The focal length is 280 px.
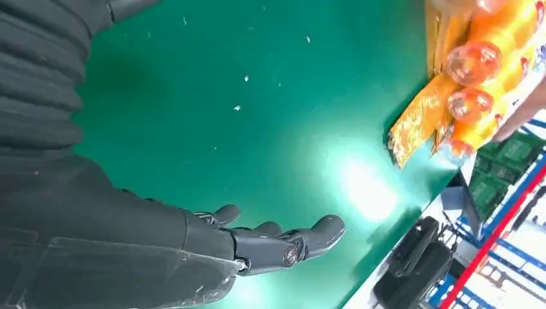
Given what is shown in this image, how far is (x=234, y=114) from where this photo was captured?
228 millimetres

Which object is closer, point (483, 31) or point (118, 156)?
point (118, 156)

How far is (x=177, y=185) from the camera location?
224 millimetres

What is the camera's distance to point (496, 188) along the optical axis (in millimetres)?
2429

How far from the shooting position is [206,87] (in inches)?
7.94

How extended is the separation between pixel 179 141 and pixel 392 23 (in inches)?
10.11

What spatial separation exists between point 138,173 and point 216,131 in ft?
0.216

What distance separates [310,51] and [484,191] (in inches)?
114.58

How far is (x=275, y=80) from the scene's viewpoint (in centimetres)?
23.8

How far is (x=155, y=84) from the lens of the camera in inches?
7.02

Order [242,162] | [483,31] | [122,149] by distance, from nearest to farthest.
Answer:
[122,149] → [242,162] → [483,31]

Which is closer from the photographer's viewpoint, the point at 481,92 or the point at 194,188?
the point at 194,188

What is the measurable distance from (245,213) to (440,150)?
488 millimetres

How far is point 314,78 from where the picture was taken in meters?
0.266

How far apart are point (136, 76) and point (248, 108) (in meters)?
0.090

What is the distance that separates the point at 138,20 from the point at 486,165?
3217mm

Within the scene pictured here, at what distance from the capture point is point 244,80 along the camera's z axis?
0.219 metres

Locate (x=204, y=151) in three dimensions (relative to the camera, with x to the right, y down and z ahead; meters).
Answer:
(-0.056, -0.004, 0.225)

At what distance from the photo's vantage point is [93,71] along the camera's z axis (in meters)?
0.154

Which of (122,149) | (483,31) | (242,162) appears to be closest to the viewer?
(122,149)

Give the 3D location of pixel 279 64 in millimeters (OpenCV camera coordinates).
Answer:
(5, -77, 233)

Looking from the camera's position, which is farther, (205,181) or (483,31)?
(483,31)

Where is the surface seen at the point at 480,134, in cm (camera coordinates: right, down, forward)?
(37.5, -3.9, 49.9)
